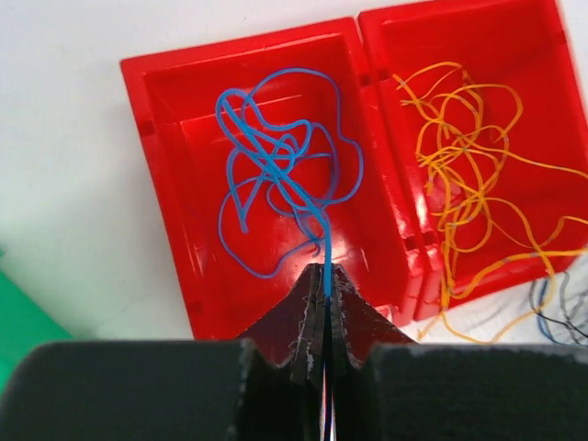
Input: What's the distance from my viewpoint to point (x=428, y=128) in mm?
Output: Close to 276 millimetres.
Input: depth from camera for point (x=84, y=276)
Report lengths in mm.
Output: 274 millimetres or so.
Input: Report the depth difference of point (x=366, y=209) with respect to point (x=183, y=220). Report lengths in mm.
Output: Point (x=366, y=209) is 44 millimetres farther back.
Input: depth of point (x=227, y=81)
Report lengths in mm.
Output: Its depth is about 230 millimetres.
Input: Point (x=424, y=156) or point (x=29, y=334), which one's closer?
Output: Point (x=29, y=334), by the look of it.
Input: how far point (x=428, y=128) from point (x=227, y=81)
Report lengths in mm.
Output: 142 millimetres or so.
